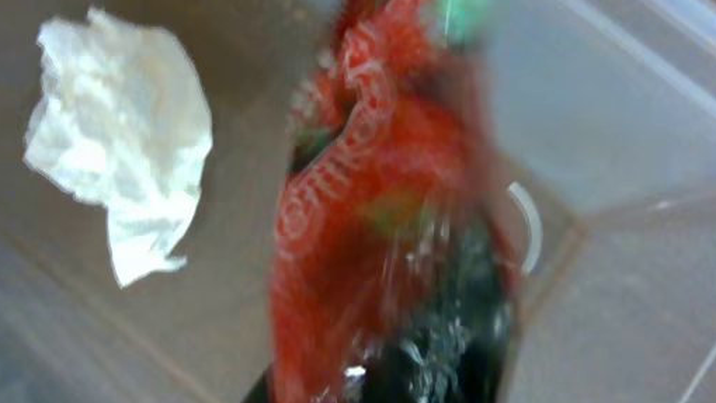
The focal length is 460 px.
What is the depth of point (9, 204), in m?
0.19
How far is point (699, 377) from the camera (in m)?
0.19
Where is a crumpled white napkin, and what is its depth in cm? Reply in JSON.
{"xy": [121, 127], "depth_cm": 15.9}
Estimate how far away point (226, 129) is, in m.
0.20
